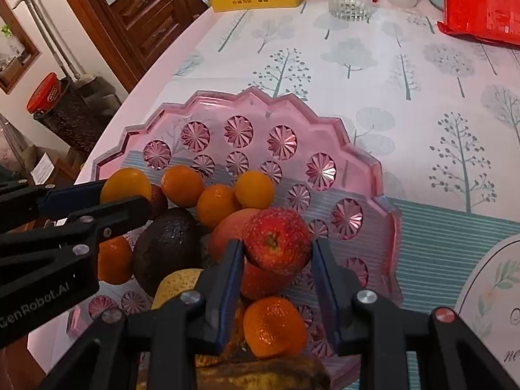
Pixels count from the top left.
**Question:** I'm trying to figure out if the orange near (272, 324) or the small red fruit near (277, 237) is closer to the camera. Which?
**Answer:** the small red fruit

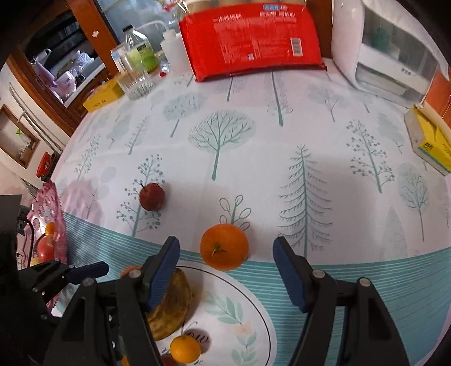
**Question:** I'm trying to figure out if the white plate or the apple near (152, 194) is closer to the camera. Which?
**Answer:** the white plate

